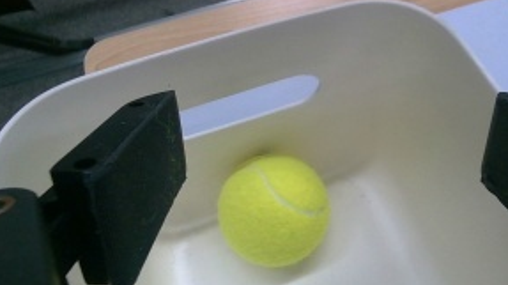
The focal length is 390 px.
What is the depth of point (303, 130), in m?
0.228
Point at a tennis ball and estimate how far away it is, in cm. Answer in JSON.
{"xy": [275, 211], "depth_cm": 21.1}
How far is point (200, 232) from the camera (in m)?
0.262
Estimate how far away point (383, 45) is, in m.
0.179
